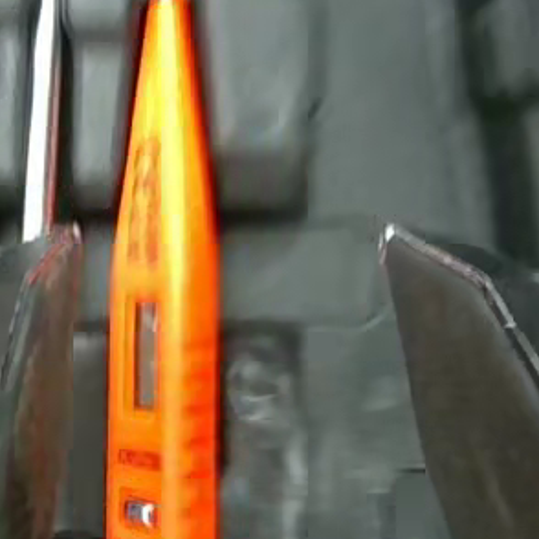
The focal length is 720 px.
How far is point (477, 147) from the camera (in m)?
0.13
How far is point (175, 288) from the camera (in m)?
0.11
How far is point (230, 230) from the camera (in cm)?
13.0
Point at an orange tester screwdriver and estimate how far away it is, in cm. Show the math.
Pixel: (164, 292)
Edges: (112, 275), (217, 275)
Apparent size = 217 − 112 = 105 px
Actual size ≈ 1.8 cm
Depth = focal length × actual size ÷ apparent size = 720 × 1.8 ÷ 105 = 12.3 cm
